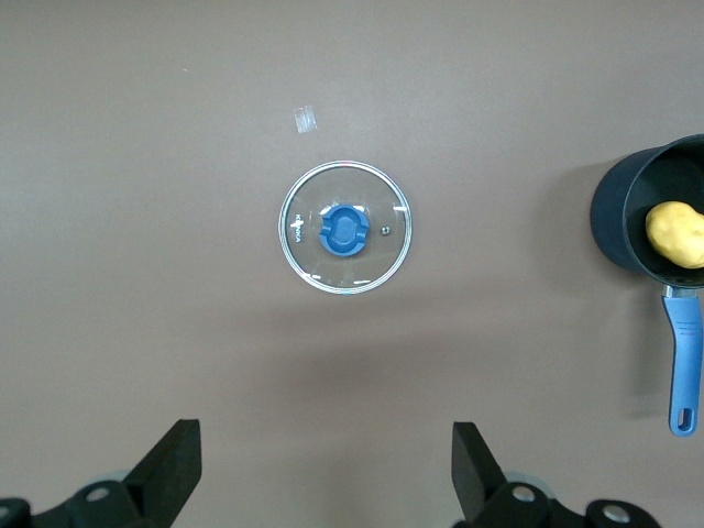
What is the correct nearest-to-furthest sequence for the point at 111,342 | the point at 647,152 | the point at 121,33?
the point at 647,152 < the point at 121,33 < the point at 111,342

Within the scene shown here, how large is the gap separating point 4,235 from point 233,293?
1.030ft

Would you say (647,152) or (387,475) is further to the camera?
(387,475)

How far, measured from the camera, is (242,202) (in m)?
0.553

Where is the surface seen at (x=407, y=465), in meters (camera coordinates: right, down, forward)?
(0.074, 0.280, 0.603)

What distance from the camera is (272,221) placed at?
1.825 ft

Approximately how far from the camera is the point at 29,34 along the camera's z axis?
52.6cm

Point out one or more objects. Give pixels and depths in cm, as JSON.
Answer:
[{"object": "potato", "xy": [673, 233], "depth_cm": 48.0}, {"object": "pot", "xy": [616, 215], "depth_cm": 48.3}, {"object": "lid", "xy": [347, 228], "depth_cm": 50.9}]

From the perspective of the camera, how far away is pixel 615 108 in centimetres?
52.9

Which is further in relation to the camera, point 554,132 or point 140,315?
point 140,315

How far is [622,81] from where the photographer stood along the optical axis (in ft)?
1.719

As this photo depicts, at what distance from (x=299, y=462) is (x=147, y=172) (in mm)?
447

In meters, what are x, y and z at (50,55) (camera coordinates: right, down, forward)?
(-0.382, -0.267, 0.529)

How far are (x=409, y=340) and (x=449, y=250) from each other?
132 millimetres

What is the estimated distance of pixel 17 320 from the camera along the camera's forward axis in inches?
22.85

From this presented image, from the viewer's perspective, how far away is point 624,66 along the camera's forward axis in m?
0.521

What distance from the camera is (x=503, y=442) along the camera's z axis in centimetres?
59.5

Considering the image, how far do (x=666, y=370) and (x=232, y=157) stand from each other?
647mm
